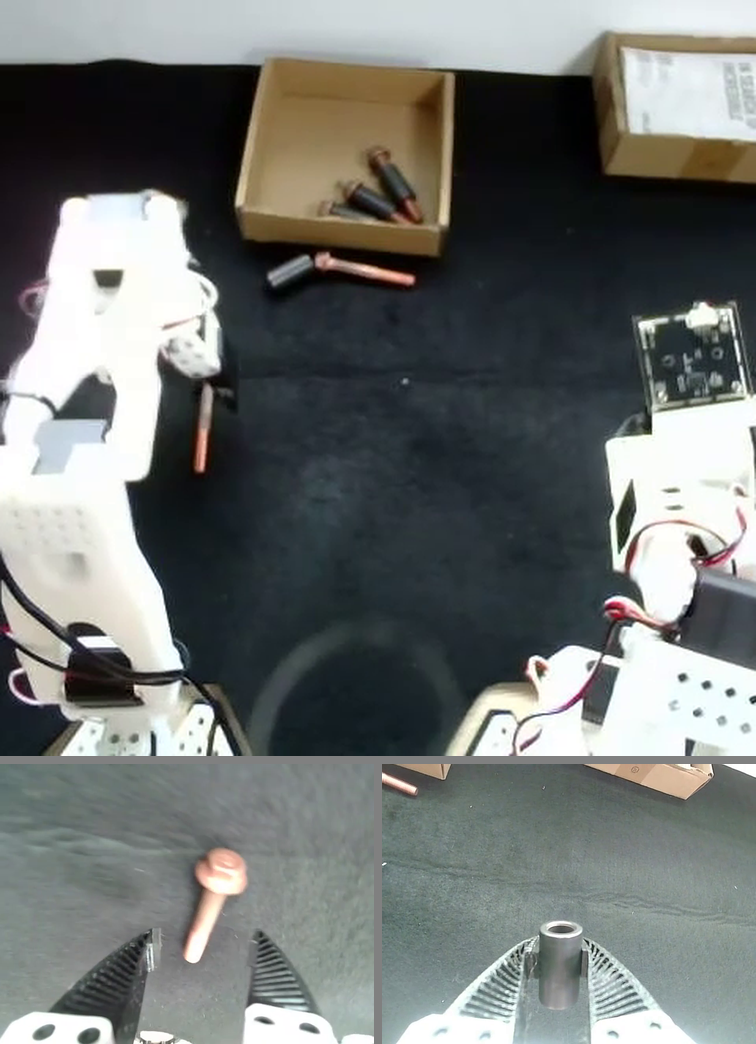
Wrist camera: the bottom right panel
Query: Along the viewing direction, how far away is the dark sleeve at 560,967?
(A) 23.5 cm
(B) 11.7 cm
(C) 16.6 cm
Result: B
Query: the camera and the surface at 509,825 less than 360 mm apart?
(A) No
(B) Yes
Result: B
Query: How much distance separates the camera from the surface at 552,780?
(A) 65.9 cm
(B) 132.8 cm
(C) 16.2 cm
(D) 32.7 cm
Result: D
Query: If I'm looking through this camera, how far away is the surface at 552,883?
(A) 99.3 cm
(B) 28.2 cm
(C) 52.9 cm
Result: B
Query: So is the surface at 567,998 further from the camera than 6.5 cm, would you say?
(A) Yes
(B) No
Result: A
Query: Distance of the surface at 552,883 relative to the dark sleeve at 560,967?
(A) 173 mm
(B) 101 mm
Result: A
